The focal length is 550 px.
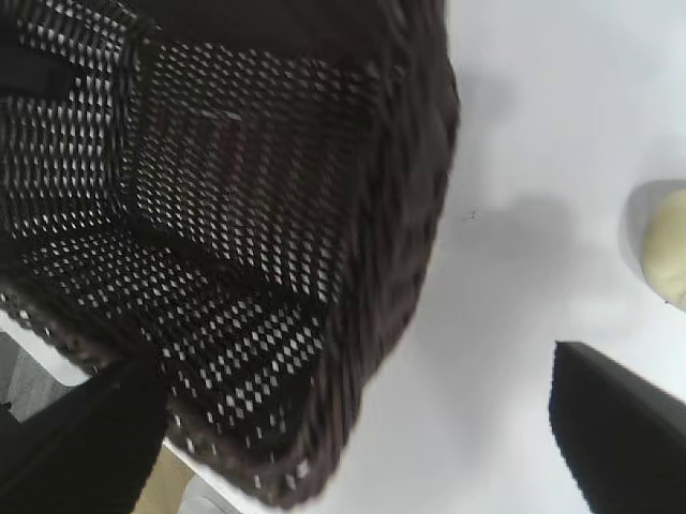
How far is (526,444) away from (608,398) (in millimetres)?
203

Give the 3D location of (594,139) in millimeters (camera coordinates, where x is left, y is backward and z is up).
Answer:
(-118, -264, 51)

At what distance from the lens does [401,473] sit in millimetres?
313

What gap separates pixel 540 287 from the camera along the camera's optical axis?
275mm

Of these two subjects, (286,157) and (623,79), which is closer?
(623,79)

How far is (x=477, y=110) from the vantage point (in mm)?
291

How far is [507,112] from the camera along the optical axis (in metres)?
0.283

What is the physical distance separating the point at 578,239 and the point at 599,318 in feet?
0.128

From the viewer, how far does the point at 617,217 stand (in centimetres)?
25.9

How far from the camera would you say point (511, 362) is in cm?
28.4

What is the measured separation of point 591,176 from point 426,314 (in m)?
0.110

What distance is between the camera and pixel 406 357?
0.311 m

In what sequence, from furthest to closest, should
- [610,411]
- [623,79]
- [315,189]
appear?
[315,189] → [623,79] → [610,411]

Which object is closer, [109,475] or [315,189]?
[109,475]

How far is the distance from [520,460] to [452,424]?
37mm

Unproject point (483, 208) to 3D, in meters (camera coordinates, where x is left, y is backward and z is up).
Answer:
(-0.072, -0.289, 0.020)

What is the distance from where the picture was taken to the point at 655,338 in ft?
0.829

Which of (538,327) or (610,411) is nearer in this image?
(610,411)

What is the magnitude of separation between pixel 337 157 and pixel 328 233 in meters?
0.047

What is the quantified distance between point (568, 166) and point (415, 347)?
12.5 centimetres

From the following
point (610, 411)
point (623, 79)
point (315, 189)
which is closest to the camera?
point (610, 411)

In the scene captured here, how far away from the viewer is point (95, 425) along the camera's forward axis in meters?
0.094

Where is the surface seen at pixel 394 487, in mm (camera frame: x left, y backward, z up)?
(-27, -315, -138)
